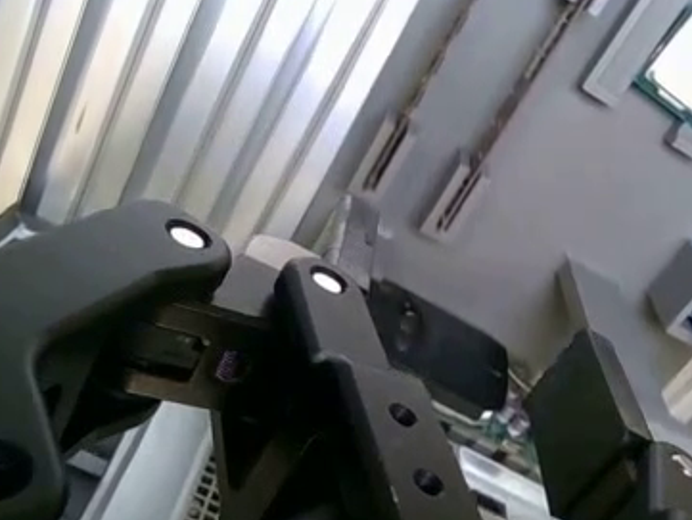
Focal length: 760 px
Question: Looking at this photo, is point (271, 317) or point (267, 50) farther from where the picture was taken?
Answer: Point (267, 50).

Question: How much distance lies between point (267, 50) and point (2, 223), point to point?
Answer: 14.6 centimetres.

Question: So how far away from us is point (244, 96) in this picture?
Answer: 34.6 centimetres.

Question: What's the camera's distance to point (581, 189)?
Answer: 33.9 centimetres.

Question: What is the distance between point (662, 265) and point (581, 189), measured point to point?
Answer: 5.7 centimetres.

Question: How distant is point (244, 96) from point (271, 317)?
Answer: 25.3 centimetres.

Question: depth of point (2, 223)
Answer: 36.7 centimetres.

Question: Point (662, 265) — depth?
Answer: 35.0 centimetres.

